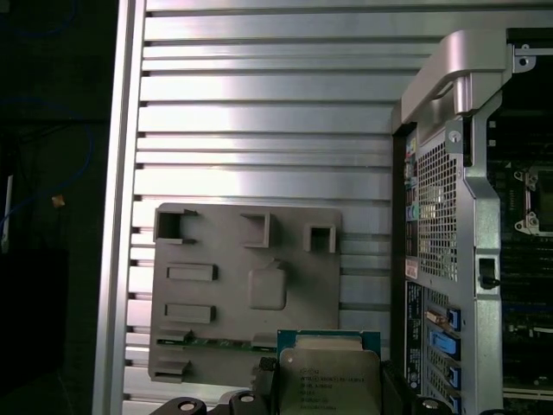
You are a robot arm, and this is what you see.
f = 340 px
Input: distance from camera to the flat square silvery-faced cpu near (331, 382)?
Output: Around 121 mm.
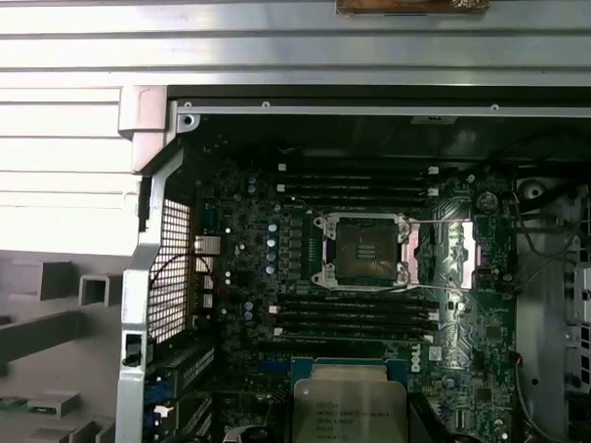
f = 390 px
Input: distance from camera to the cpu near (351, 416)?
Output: Around 133 mm.
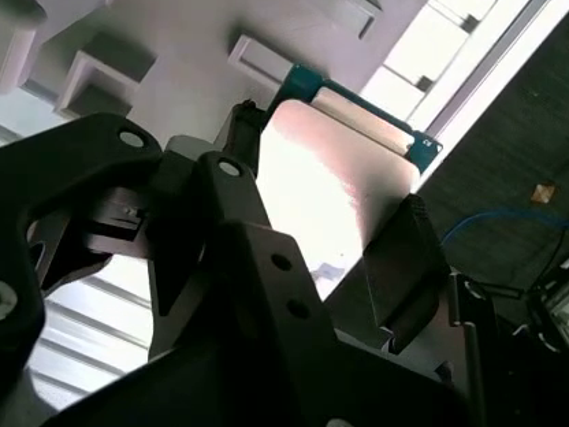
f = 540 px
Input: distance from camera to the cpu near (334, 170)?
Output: Around 147 mm.
